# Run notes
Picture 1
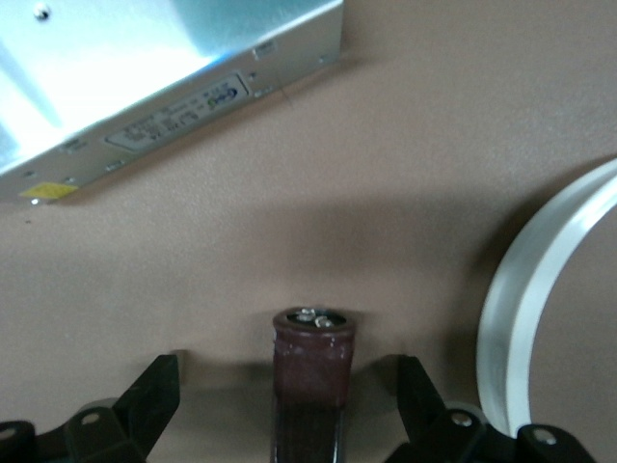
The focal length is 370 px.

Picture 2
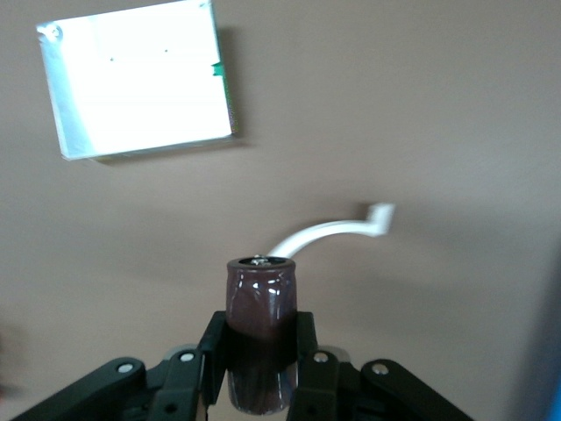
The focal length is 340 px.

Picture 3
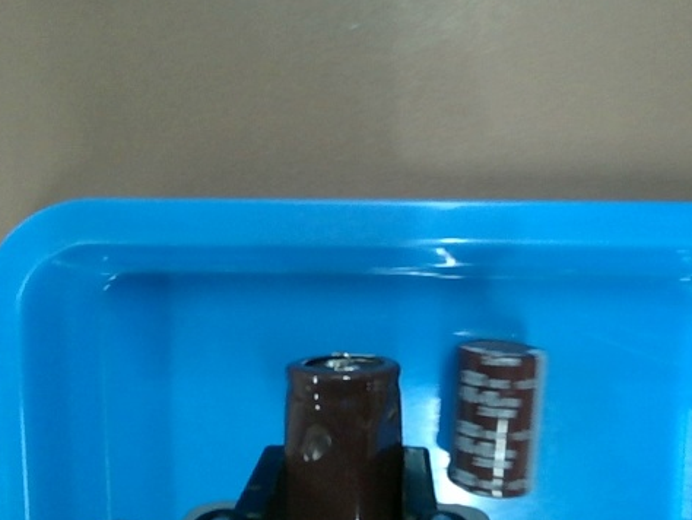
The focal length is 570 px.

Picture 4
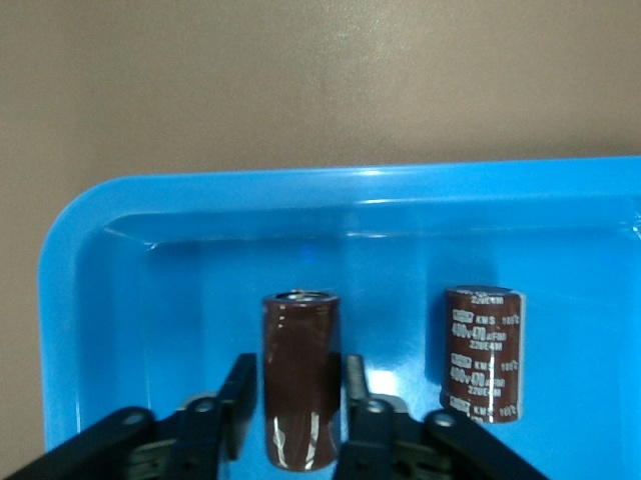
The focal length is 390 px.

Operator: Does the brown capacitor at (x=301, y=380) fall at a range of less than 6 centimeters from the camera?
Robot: no
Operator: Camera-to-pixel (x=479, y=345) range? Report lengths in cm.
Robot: approx. 13.8 centimeters
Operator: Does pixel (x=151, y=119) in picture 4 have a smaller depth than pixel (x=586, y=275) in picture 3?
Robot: yes
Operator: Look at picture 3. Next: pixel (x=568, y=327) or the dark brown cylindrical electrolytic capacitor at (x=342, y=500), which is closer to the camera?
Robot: the dark brown cylindrical electrolytic capacitor at (x=342, y=500)
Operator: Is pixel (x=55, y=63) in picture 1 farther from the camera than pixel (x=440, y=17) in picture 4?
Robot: no
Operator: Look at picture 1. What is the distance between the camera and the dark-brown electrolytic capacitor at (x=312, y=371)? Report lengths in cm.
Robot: approx. 12.2 centimeters
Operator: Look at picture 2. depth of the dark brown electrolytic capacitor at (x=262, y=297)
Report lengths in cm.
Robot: approx. 13.4 centimeters
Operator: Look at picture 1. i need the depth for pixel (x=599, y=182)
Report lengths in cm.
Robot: approx. 12.4 centimeters
